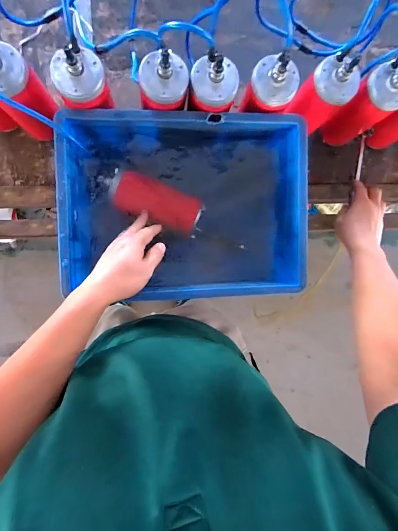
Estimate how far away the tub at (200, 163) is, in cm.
51.9
